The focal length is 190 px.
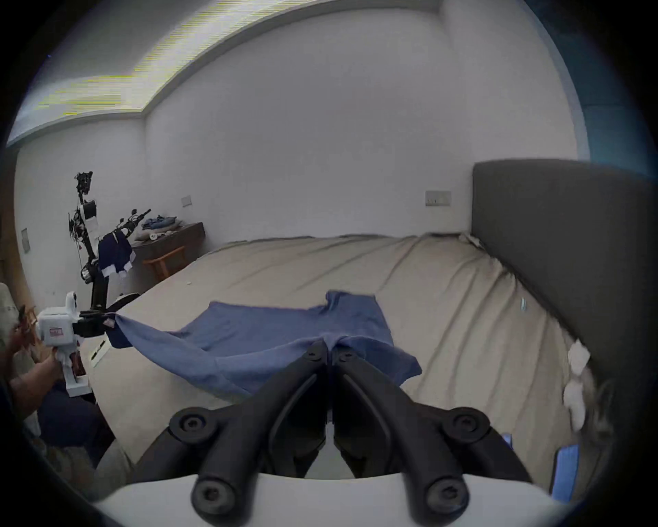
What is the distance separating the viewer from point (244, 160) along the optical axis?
127.2cm

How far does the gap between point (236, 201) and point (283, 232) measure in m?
0.496

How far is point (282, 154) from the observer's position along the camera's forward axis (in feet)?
3.929

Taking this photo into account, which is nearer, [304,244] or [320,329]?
[320,329]

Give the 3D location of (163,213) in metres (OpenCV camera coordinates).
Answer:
(-1.945, -0.589, 1.707)

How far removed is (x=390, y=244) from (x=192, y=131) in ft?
6.413

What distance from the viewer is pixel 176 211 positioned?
1646 millimetres

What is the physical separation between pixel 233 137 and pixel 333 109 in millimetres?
806

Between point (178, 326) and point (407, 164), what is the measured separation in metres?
1.427

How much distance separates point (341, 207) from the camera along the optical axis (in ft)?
4.176

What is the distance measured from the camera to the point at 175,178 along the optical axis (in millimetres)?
1477

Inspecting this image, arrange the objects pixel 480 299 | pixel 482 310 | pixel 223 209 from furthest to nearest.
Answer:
pixel 223 209 → pixel 480 299 → pixel 482 310

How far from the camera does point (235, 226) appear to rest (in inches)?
60.85

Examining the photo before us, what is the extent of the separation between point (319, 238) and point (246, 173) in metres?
0.768

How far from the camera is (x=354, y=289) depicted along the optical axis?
695mm

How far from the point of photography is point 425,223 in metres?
1.168

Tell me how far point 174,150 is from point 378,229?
211.0 centimetres

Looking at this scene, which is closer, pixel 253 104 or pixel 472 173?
pixel 472 173

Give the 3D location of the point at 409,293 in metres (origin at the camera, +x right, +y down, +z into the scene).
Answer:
(0.272, 0.099, 0.622)

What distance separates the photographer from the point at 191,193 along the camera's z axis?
1507mm

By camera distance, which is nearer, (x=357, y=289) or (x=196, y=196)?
(x=357, y=289)

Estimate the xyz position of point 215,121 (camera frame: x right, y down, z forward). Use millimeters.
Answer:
(-952, -1189, 1161)

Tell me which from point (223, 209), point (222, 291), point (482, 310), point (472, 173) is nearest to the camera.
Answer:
point (482, 310)
